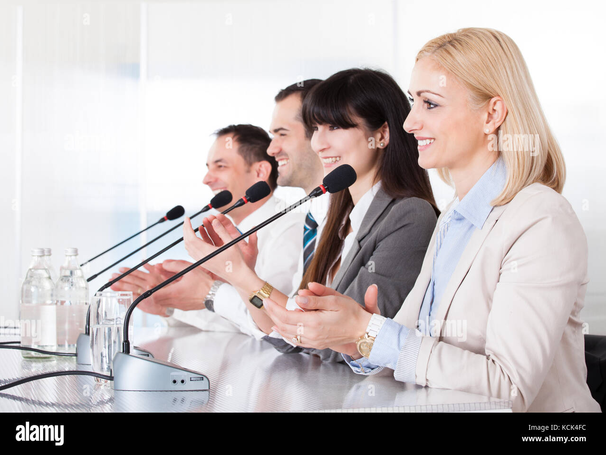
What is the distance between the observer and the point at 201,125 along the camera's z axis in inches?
162

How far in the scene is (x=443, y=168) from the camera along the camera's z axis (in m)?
1.42

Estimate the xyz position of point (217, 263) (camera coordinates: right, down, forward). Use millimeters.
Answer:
(-190, 79, 1302)

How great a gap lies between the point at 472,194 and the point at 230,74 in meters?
3.14

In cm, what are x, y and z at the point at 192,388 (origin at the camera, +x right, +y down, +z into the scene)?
(-19, 27, 101)

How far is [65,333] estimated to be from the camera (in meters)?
1.49

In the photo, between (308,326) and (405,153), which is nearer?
(308,326)

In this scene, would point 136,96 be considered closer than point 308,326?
No

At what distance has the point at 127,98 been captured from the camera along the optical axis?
161 inches

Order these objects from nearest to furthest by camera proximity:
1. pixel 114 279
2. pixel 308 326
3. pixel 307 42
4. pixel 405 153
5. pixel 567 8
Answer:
pixel 308 326 → pixel 114 279 → pixel 405 153 → pixel 567 8 → pixel 307 42

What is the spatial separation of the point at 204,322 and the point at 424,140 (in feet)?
4.00

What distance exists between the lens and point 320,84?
176 centimetres

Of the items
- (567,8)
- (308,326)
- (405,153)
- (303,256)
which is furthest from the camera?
(567,8)

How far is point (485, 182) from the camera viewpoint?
3.89 feet

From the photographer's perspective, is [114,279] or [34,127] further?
[34,127]

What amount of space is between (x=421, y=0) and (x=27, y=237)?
2.95m

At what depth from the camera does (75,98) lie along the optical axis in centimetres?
399

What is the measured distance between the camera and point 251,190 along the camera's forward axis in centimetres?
154

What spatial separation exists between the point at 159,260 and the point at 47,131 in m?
1.15

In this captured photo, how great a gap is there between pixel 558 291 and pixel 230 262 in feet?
2.18

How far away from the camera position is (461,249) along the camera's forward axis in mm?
1218

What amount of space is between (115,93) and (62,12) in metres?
0.65

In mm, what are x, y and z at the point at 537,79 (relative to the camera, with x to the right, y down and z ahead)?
(1306, -825, 3282)
